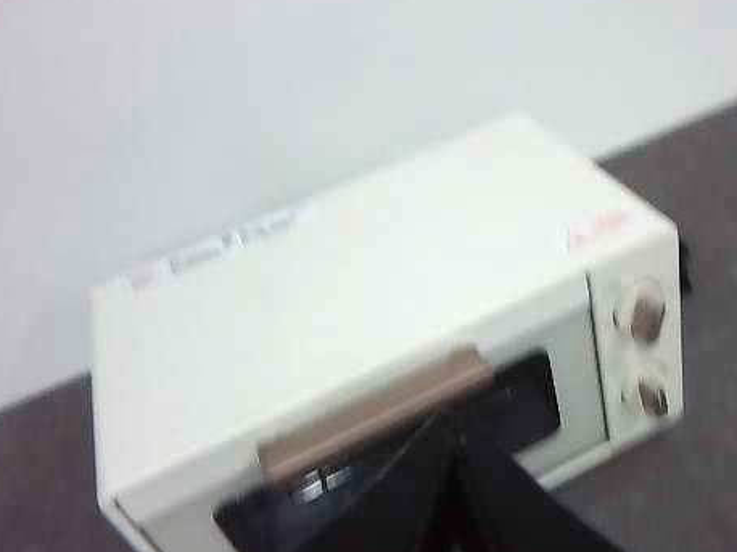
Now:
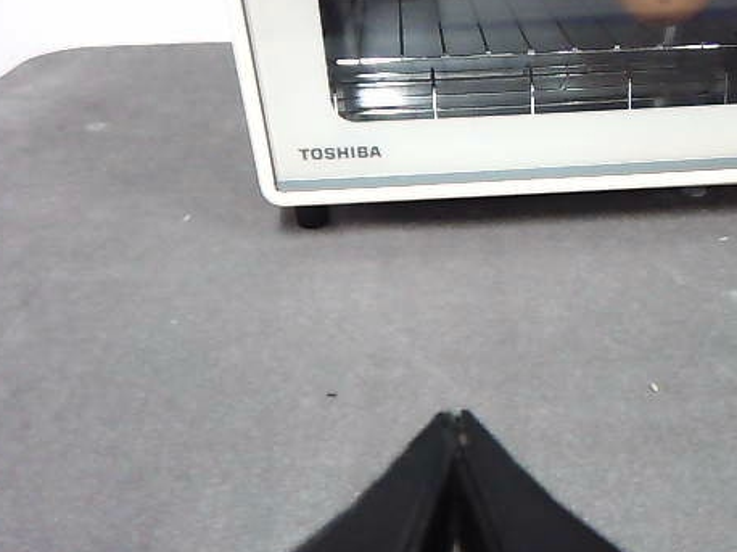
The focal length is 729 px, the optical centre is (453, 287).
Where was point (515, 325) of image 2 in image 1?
out of view
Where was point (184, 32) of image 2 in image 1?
[59, 376]
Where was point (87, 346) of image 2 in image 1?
out of view
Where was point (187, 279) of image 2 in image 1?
out of view
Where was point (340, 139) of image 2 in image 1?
out of view
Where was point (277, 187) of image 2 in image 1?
out of view
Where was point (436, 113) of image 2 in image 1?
hidden
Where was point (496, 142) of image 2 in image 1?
hidden
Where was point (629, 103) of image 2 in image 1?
hidden
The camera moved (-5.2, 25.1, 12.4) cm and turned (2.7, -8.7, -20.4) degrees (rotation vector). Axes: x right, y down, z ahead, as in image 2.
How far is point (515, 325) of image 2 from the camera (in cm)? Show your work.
Same point in image 1: out of view, so can't triangulate
Depth by eye ≈ 33.4 cm
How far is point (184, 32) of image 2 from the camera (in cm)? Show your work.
Same point in image 1: (59, 376)
Lens distortion: small
Corrected for the turn = (59, 376) rotated by (-2.7, 8.7, 20.4) degrees = (178, 288)
Parallax in y = 288 - 32 = 256 px
Pixels from centre = 288 - 287 = 1 px
Depth = (focal length · move down - pixels from centre · move ahead) / parallax = (729 · 25.1 - 1 · 12.4) / 256 = (18297.9 - 12.4) / 256 = 18285.5 / 256 = 71.4 cm
